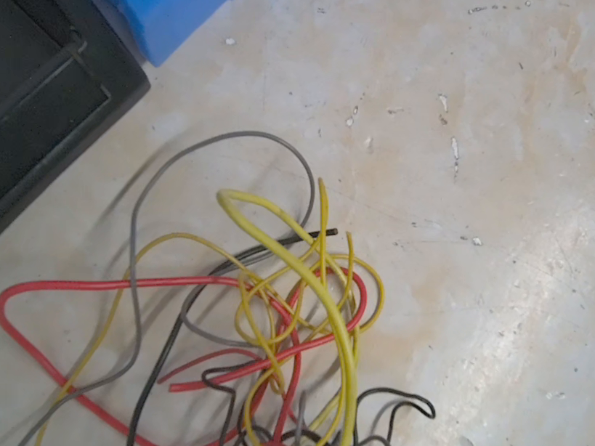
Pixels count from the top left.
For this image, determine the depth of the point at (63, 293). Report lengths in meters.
Roughly 0.199 m
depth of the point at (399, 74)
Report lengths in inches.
Roughly 9.0 in
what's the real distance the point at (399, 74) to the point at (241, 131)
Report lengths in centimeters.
Roughly 7.9 cm
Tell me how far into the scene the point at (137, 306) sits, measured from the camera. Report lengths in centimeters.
Roughly 18.9 cm
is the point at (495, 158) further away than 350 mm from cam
No
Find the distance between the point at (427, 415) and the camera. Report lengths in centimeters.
Roughly 20.0 cm
